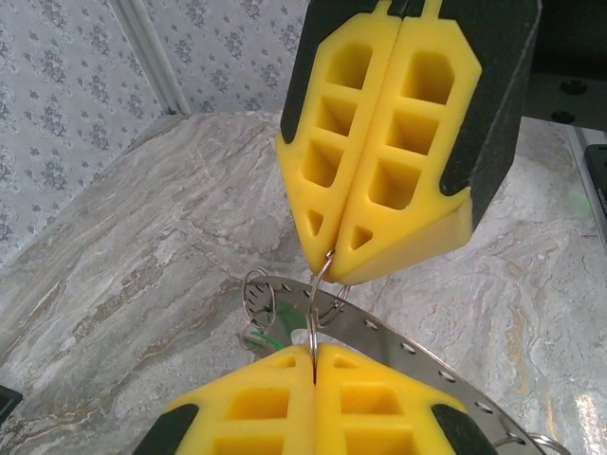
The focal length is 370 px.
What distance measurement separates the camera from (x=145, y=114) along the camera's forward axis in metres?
0.78

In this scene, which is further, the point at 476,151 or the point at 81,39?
the point at 81,39

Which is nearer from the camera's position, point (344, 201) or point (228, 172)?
point (344, 201)

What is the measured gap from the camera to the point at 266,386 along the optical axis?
2.79 inches

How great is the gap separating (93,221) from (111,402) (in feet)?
1.00

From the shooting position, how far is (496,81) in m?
0.07

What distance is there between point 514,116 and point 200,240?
1.397 feet

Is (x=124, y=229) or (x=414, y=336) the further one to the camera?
(x=124, y=229)

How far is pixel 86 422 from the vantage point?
0.32 m

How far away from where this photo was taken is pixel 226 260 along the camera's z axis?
0.43m

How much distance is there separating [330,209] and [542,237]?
14.17 inches

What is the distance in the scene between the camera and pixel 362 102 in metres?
0.09

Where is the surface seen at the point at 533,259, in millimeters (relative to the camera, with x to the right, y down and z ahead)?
(215, 30, 352)

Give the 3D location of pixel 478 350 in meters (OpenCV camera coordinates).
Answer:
(0.139, 0.100, 0.301)

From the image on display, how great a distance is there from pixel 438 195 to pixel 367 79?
3.1 cm

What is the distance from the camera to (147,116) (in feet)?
2.58

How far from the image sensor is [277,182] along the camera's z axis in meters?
0.52
